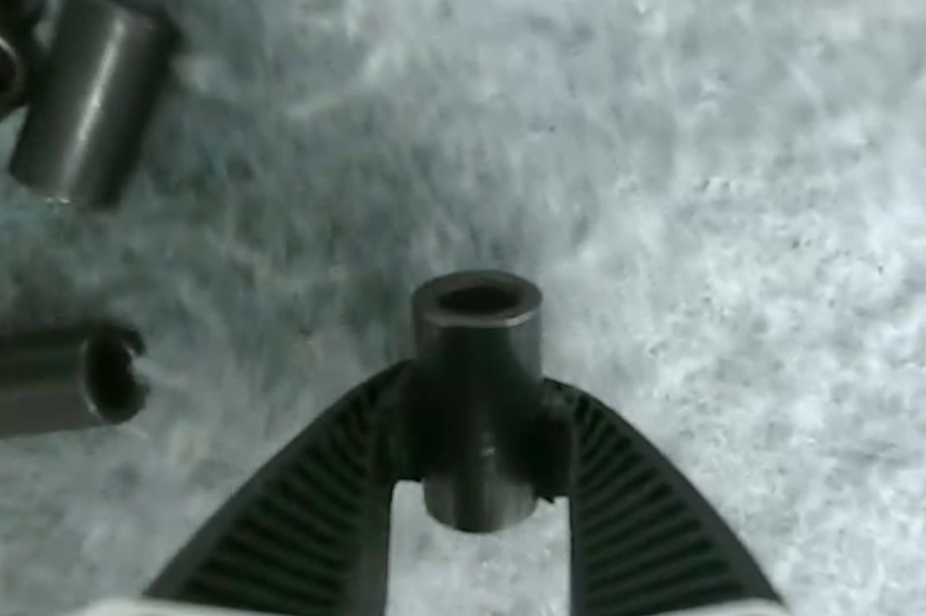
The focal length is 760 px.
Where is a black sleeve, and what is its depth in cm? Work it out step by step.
Position in the image: (477, 350)
Edges: (462, 271), (508, 526)
Apparent size = √((508 - 462)² + (526 - 271)²) = 259 px
Actual size ≈ 3.9 cm
Depth = focal length · actual size / apparent size = 760 · 3.9 / 259 = 11.4 cm
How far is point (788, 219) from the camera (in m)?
0.131
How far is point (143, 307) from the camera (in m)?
0.147
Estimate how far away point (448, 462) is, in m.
0.111
